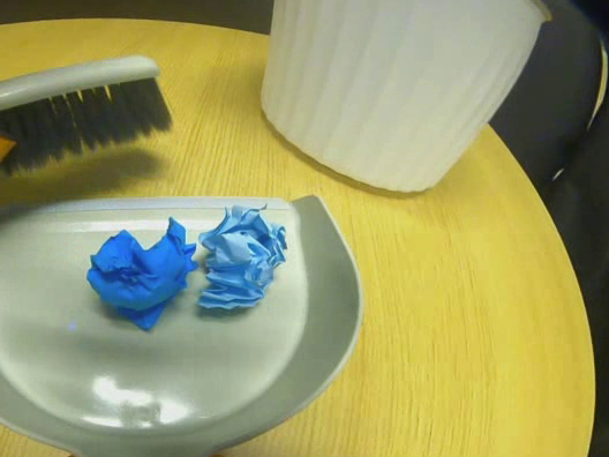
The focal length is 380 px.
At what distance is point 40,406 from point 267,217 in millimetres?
163

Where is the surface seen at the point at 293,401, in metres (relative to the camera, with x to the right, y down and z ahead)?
(0.001, 0.076, 0.135)

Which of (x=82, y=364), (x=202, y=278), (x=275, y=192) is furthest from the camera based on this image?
(x=275, y=192)

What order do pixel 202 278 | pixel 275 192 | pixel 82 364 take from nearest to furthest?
pixel 82 364 → pixel 202 278 → pixel 275 192

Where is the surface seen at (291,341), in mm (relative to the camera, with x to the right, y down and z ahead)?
(-4, 61, 174)

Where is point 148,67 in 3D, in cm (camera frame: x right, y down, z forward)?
(-7.0, -9.9, 16.6)

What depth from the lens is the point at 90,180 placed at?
0.219m

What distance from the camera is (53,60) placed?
319mm

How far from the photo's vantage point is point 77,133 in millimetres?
164

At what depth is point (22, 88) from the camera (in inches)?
4.90

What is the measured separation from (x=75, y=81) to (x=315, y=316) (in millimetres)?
176

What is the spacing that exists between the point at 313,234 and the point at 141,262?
0.100 m

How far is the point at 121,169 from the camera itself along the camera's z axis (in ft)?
0.765

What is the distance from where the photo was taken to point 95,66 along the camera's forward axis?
0.488 ft

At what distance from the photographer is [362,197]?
29.0 cm

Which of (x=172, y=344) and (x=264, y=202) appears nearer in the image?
(x=172, y=344)

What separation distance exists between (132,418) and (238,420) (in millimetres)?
46

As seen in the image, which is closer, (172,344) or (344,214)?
(172,344)

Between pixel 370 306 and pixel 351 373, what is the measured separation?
0.050 metres

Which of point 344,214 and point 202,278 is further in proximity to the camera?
point 344,214

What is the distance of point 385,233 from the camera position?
0.272 meters

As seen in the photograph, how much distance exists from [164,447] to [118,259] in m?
0.087

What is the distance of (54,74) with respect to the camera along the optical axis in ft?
0.445
